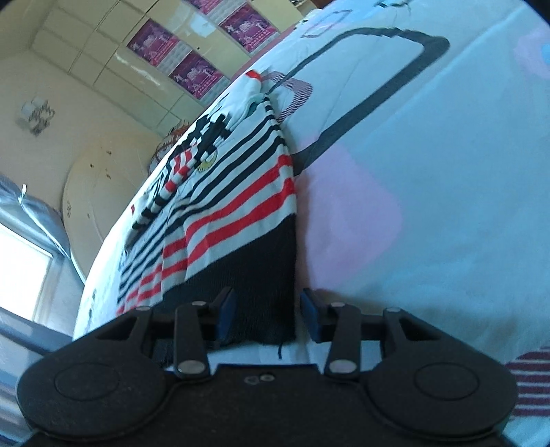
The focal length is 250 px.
what is distance of the surface at 335,46 to the camera
Use cm. 28.9 cm
what is distance of the surface at 172,35 to the camera
Use cm. 188.0 cm
what is distance of the surface at 432,205 to the camera
Use cm. 11.9 cm
what is distance of the surface at 67,275 to the camera
Use cm. 106.0 cm
what is distance of the surface at 309,100 to the camera
Use cm. 26.2 cm
what is distance of the surface at 228,82 to the camera
Use cm. 239.9 cm
